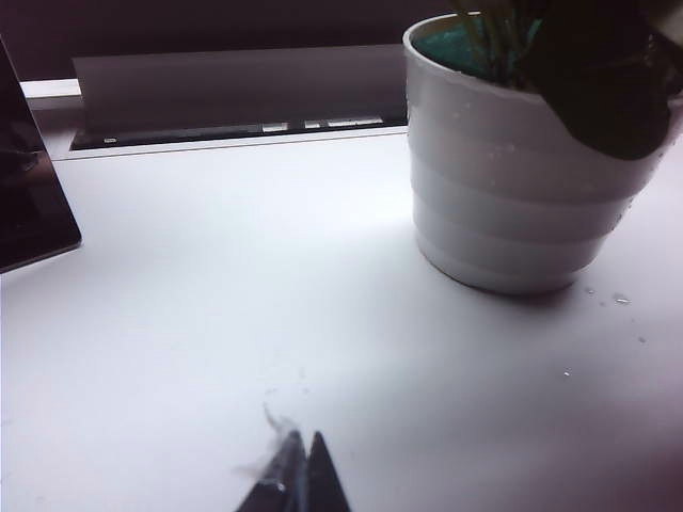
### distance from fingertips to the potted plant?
Approx. 12.1 cm.

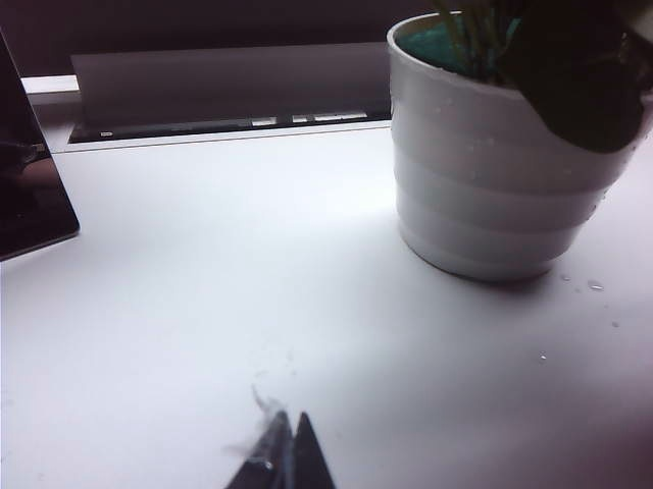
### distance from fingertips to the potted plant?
Approx. 18.8 cm.

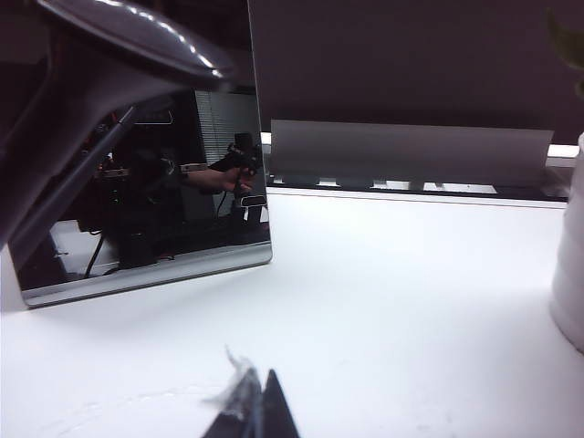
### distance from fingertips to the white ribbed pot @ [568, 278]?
Approx. 27.3 cm.

